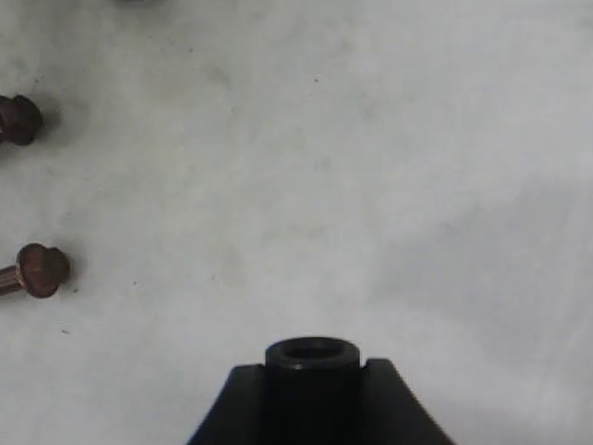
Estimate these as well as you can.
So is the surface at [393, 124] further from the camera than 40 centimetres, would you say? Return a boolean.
False
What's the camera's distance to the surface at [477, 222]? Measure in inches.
The surface at [477, 222] sits about 7.8 inches away.
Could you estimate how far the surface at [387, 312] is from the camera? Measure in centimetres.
About 20.2 centimetres from the camera.
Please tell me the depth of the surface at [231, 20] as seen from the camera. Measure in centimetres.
About 22.2 centimetres from the camera.
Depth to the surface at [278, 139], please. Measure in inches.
8.5 inches or so.
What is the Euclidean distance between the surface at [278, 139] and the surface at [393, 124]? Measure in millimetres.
They're about 40 millimetres apart.
